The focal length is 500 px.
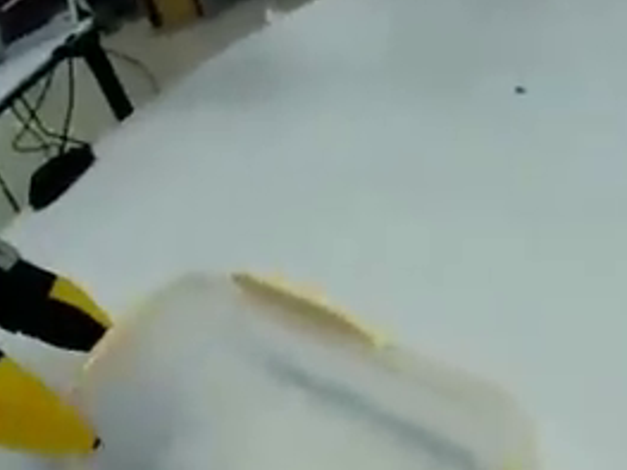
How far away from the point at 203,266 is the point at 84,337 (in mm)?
132

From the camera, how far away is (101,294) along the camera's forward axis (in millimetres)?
368

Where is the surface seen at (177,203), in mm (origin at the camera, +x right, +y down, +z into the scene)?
(-117, -30, 427)

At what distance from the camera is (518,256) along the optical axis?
0.872 ft

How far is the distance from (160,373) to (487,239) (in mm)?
192

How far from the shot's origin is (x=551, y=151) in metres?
0.329

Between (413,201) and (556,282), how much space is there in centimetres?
11.3

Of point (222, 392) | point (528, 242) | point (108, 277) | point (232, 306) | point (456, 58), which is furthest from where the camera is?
point (456, 58)

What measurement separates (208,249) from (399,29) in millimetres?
403

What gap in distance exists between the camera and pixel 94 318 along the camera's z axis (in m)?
0.224

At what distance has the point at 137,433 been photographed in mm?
200

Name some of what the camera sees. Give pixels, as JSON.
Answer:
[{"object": "yellow latch", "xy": [306, 308]}, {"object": "clear plastic food container", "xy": [311, 447]}]

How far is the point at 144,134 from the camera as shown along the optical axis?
1.939 feet

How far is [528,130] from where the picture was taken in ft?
1.169

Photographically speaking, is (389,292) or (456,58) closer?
(389,292)

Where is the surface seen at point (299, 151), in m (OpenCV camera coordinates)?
(-0.013, -0.071, 0.424)

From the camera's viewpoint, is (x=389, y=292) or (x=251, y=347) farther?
(x=389, y=292)

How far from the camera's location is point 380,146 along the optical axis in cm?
39.1
